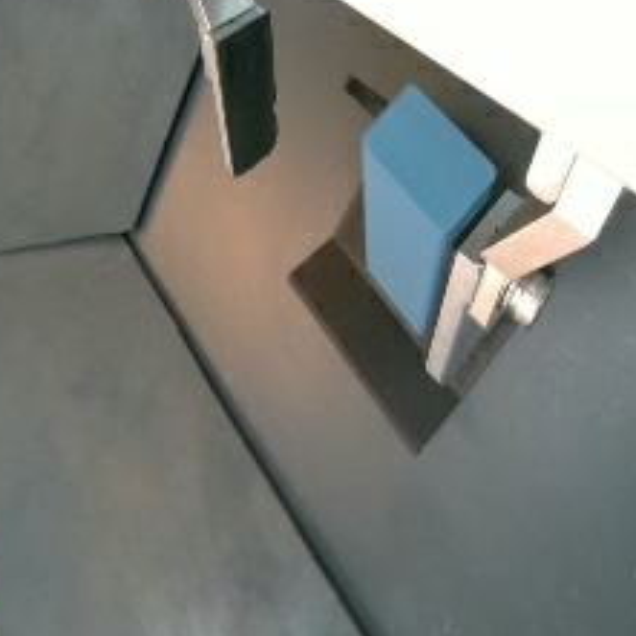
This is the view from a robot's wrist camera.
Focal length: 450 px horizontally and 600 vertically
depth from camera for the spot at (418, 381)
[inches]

11.0 inches.

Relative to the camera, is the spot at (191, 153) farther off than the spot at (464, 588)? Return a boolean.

True

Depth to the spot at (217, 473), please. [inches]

14.2 inches.

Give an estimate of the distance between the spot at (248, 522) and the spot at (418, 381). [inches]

6.4 inches.

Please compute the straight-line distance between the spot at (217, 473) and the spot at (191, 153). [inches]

8.1 inches.

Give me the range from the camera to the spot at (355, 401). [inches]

12.7 inches.

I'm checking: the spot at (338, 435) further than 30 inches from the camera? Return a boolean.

False

